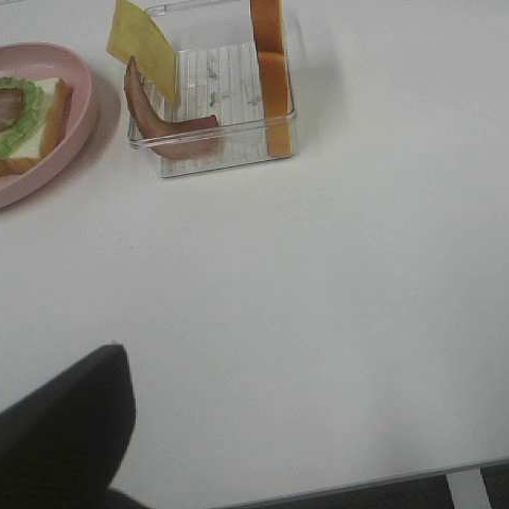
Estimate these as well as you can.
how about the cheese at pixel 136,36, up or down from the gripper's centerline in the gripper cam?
up
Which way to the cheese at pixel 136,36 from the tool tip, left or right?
left
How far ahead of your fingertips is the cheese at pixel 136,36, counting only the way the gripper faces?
39.9 cm
